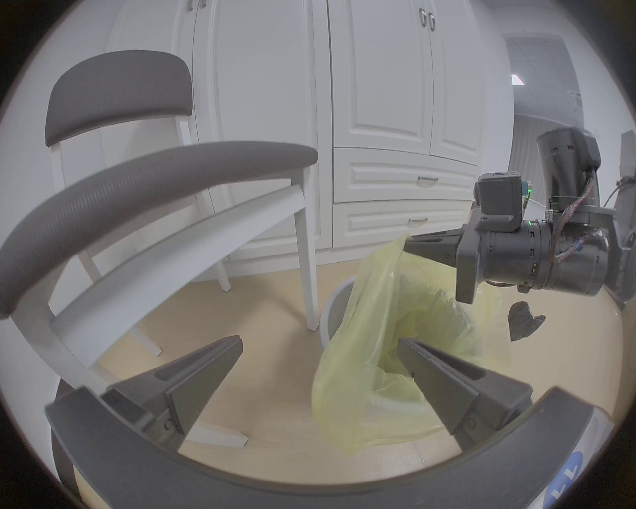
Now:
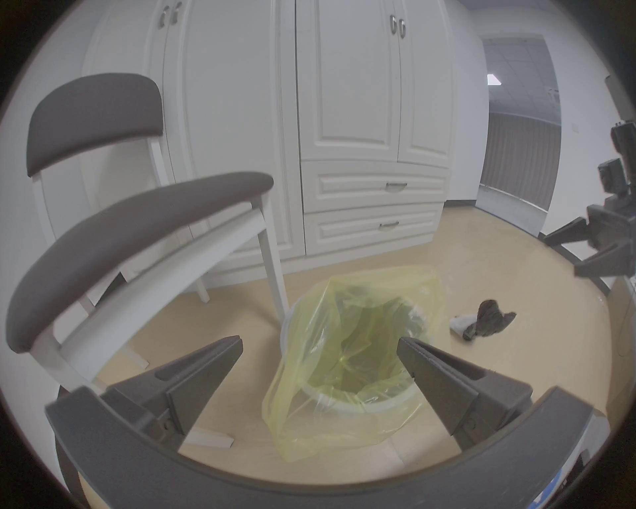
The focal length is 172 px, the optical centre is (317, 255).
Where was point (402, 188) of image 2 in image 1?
[433, 183]
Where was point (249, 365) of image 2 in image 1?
[270, 359]
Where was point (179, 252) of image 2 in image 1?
[213, 216]
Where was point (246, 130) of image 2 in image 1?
[278, 113]
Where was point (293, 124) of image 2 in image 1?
[327, 110]
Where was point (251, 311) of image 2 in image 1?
[274, 302]
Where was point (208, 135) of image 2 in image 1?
[238, 117]
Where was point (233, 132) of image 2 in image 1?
[265, 115]
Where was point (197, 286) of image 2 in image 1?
[218, 273]
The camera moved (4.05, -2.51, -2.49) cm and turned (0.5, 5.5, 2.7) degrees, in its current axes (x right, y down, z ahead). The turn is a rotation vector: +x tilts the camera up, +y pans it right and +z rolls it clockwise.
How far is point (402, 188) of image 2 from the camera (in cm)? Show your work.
Match in image 1: (433, 183)
Lens distortion: too large to triangulate
Depth ≈ 66.4 cm
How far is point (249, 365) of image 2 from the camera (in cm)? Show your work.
Match in image 1: (270, 359)
Lens distortion: too large to triangulate
Depth ≈ 39.3 cm
